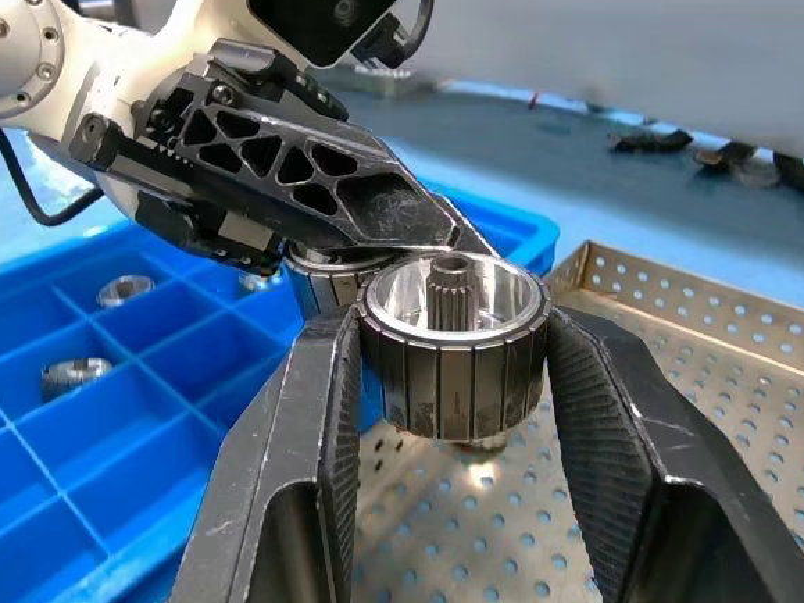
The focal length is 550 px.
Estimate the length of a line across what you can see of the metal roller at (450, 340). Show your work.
Actual size ≈ 3.4 cm
Opposite edges: (442, 439), (458, 252)
Size in pixels = sqrt((458 - 442)^2 + (439 - 252)^2) = 188 px
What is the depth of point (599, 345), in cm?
7.6
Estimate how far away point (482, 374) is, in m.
0.087
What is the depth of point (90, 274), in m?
0.339
